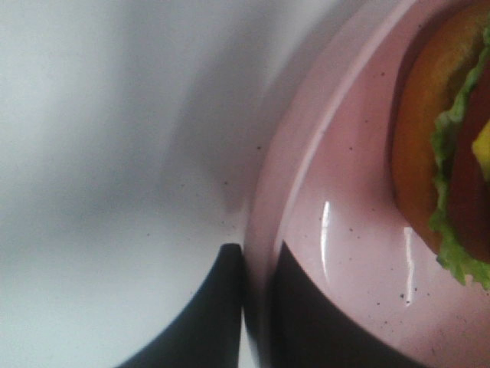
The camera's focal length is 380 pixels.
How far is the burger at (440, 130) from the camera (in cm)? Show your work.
True size ≈ 8.1 cm
Opposite edges: (440, 26), (440, 264)
Apparent size = 264 - 26 = 238 px
Distance = focal length * true size / apparent size = 380 * 8.1 / 238 = 12.9 cm
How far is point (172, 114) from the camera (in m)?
0.120
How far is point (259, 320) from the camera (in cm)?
9.2
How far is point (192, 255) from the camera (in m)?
0.145
